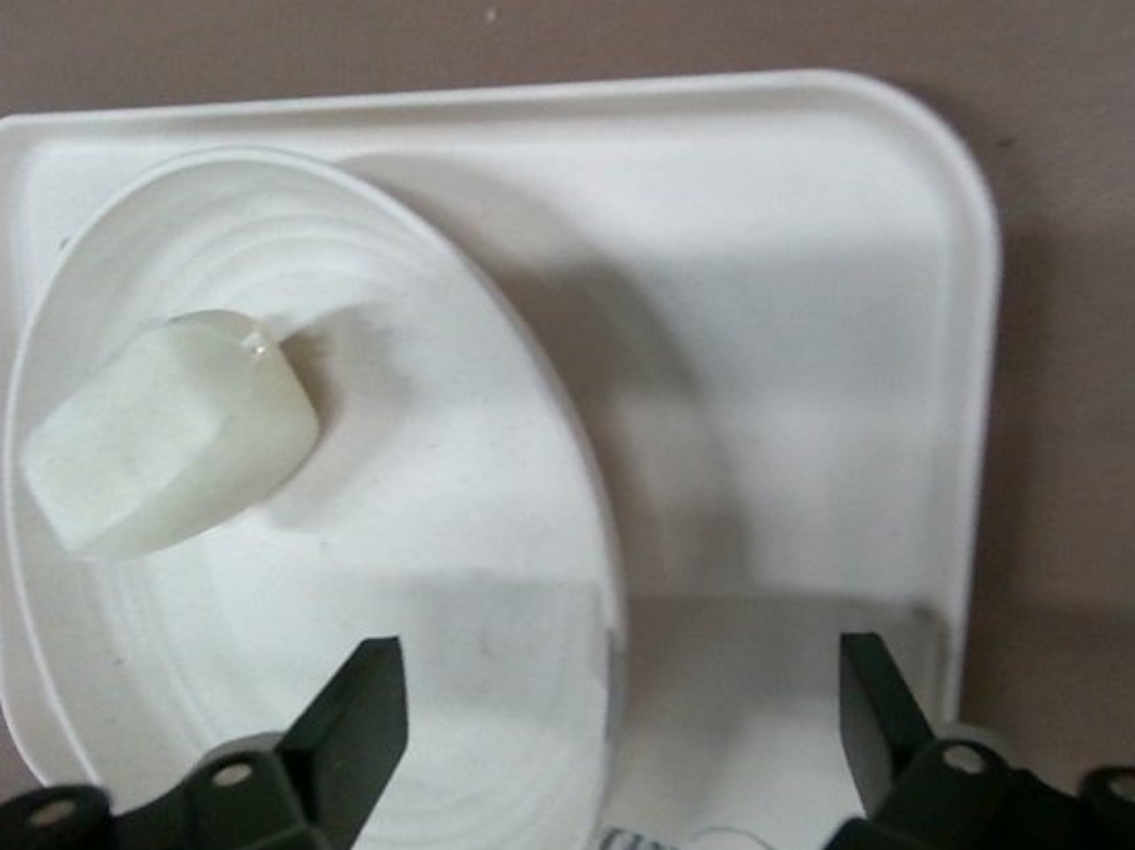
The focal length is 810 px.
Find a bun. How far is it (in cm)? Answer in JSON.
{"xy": [166, 432], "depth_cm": 16.8}
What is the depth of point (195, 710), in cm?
23.6
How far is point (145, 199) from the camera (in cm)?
19.3
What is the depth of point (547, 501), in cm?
18.2
